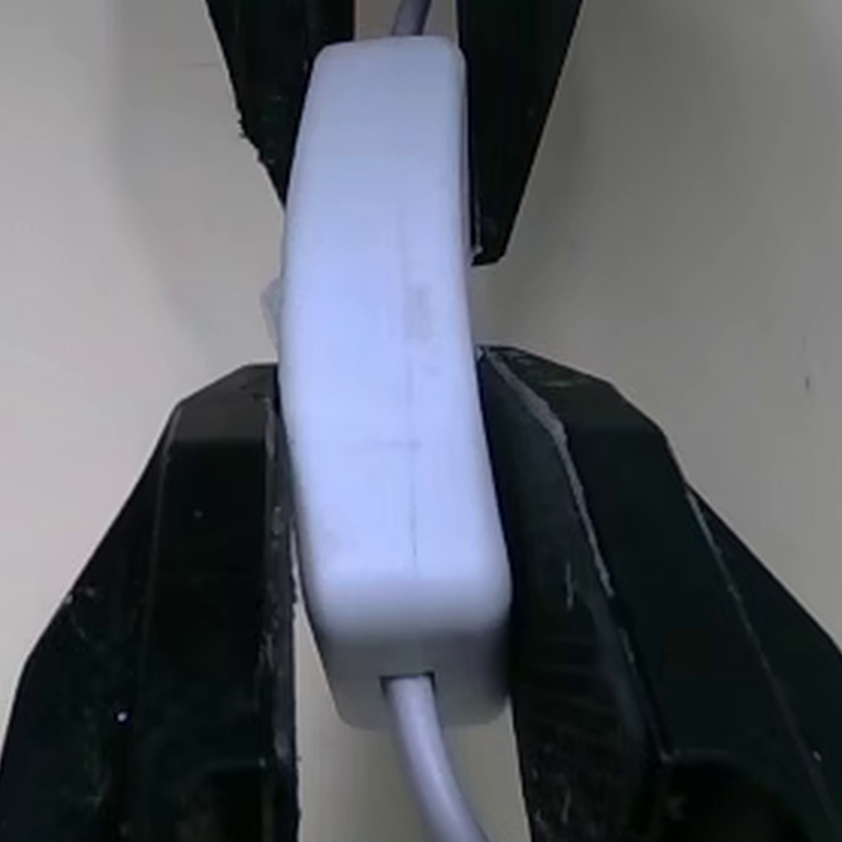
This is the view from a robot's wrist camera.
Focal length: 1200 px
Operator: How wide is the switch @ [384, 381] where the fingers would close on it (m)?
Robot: 0.013 m
